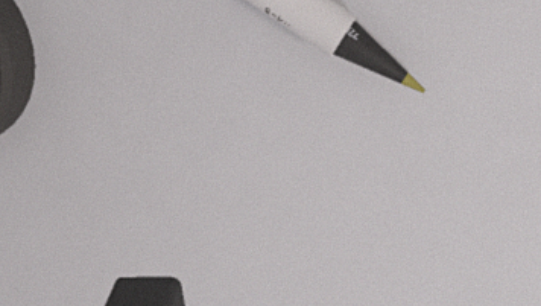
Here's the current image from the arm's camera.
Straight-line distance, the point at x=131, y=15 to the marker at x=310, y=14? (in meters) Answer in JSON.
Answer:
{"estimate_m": 0.082}
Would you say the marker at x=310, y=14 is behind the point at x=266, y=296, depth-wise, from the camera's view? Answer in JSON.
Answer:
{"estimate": false}
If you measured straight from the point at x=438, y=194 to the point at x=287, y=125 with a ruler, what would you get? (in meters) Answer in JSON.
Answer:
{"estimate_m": 0.071}
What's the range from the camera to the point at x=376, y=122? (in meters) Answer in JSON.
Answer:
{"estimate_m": 0.307}
